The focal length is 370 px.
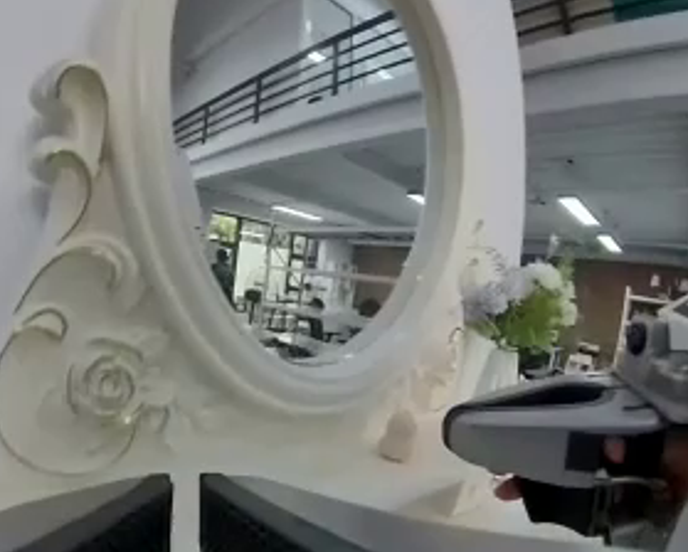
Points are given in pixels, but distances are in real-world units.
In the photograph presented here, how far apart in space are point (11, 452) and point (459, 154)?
2.191 feet

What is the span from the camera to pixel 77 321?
0.21m

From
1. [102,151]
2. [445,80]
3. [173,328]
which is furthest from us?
[445,80]

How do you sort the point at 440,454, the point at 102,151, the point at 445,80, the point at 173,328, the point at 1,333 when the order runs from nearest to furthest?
the point at 1,333 < the point at 102,151 < the point at 173,328 < the point at 440,454 < the point at 445,80

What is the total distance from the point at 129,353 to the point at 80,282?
0.07m

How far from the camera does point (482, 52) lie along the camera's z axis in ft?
2.35

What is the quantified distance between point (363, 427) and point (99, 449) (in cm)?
33.7

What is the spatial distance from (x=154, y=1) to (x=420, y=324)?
0.48m

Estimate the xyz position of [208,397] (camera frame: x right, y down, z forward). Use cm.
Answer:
(-11.4, 11.0, 30.6)

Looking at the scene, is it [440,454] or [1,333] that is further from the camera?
[440,454]

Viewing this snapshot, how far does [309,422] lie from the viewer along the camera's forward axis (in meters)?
0.41

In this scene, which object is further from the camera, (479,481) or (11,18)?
(479,481)

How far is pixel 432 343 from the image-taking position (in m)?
0.59

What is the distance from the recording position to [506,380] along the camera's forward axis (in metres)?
0.68

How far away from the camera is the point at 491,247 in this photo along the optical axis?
2.330 feet

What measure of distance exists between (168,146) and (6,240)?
0.14 meters

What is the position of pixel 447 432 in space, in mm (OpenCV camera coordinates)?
(60, 83, 208)

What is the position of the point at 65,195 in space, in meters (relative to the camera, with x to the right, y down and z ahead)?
(-0.182, -0.058, 0.199)

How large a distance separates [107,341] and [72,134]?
0.15 metres

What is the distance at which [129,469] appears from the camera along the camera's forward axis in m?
0.25

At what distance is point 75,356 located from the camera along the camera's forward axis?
0.686 ft

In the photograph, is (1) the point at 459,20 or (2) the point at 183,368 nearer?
(2) the point at 183,368

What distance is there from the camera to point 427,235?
0.60m
